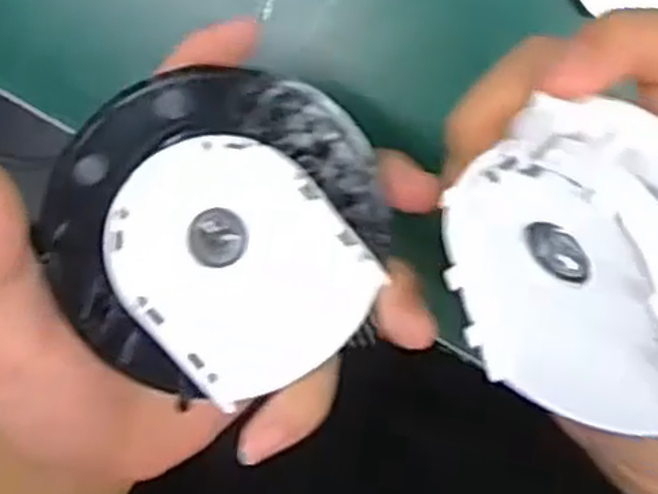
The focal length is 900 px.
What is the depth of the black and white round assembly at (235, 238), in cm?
25.6
